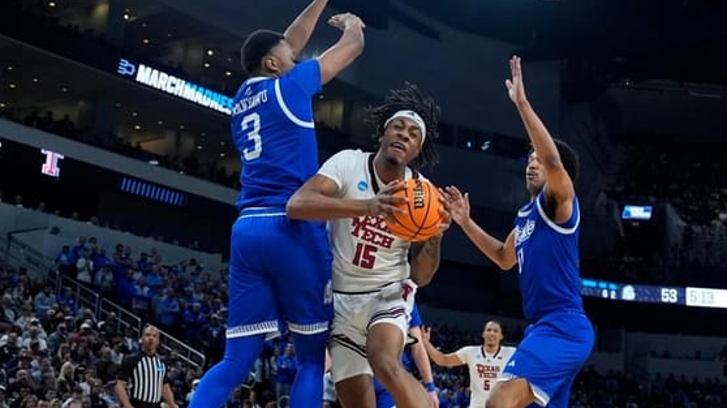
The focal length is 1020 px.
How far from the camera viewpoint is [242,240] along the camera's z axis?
597 cm

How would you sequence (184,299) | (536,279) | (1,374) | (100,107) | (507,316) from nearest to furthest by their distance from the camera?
(536,279) → (1,374) → (184,299) → (100,107) → (507,316)

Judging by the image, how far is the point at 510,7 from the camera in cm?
4354

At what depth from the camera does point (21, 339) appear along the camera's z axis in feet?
59.3

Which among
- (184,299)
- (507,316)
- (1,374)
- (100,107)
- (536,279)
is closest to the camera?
(536,279)

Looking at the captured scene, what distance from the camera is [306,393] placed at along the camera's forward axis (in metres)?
5.67

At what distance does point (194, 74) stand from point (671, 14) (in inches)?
687

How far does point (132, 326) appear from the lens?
79.1ft

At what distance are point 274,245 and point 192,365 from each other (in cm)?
1714

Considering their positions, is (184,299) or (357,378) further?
(184,299)

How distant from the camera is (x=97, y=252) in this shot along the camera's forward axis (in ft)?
86.4

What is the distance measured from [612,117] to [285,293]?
1820 inches

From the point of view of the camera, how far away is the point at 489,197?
43.3 metres

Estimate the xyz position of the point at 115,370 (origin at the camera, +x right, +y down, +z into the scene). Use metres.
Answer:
(-4.49, 3.02, 18.40)

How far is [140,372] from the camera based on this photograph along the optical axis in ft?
37.8

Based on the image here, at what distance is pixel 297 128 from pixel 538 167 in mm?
2074

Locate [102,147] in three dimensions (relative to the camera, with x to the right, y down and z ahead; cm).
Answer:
(-836, -179, 3264)

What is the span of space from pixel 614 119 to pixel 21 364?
38732 mm

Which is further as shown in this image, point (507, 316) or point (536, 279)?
point (507, 316)

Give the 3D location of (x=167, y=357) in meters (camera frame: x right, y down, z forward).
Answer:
(-4.28, 3.36, 22.25)

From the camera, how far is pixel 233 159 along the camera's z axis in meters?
42.9

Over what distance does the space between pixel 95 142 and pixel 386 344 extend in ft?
92.3
